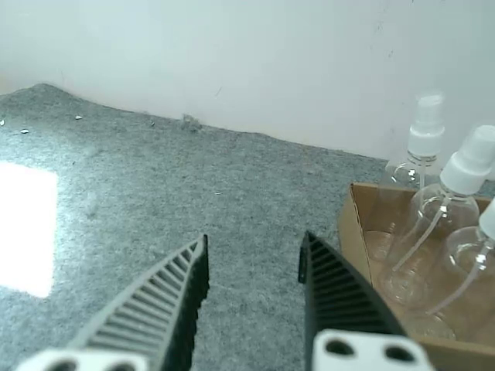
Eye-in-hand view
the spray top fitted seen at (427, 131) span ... 0.04 m
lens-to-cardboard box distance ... 0.19 m
